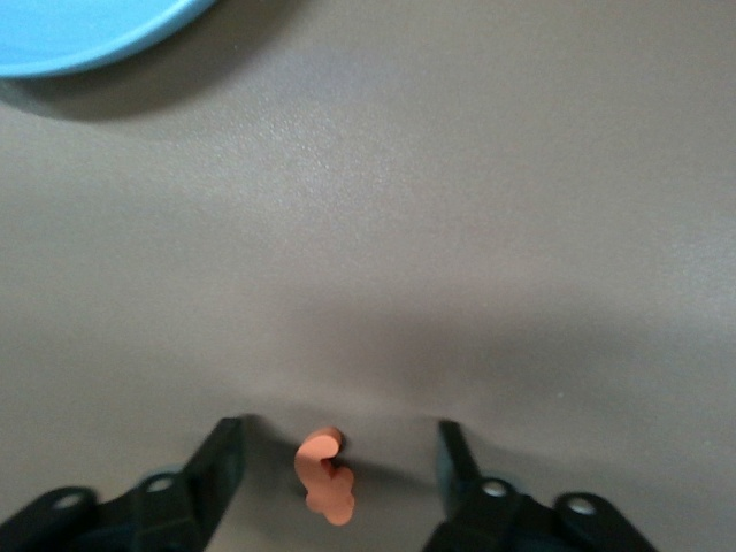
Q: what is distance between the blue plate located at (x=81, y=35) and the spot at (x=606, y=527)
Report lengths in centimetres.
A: Roughly 20.7cm
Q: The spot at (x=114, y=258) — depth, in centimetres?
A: Roughly 16.0cm
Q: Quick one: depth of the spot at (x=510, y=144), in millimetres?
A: Roughly 144mm
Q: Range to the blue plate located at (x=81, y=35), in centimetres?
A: Roughly 14.8cm
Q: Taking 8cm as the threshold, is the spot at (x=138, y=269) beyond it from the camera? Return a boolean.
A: True
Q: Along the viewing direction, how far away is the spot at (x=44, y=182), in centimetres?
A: Roughly 16.1cm
